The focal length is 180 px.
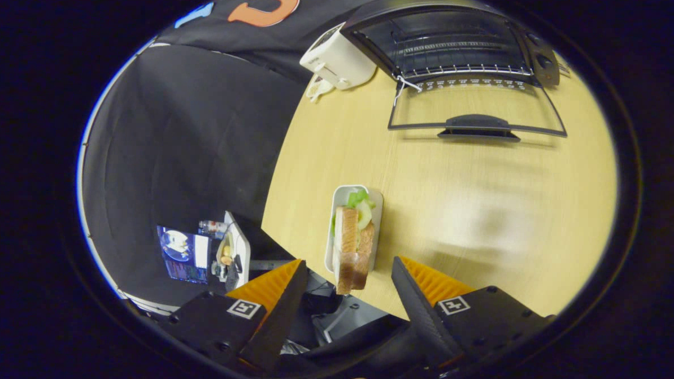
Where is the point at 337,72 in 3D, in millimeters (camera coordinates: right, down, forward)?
(-4, -301, 327)

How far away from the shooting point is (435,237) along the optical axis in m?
0.207

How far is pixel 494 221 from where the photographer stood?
15.5cm

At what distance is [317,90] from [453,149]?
49.7 cm

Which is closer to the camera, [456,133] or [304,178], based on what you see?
[456,133]

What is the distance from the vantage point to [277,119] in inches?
36.83

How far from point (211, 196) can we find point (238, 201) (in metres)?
0.200

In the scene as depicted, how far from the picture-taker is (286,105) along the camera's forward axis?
2.986 feet

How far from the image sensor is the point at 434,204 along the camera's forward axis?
22.3cm

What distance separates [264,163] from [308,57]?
842mm

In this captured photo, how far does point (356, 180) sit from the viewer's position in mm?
337

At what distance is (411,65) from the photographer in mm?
234

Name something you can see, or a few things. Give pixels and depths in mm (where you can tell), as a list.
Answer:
- toaster oven (452, 39)
- sandwich (352, 251): 139 mm
- small screen (183, 254)
- white appliance (338, 59): 283 mm
- pale wooden table (462, 209): 192 mm
- white oblong tray (376, 200)

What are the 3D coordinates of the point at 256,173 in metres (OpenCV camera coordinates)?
(-0.500, -0.111, 1.042)

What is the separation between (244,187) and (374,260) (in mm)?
1021

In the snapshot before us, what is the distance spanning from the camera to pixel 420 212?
0.768ft

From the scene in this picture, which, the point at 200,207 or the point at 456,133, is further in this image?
the point at 200,207

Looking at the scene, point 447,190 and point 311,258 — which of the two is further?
point 311,258
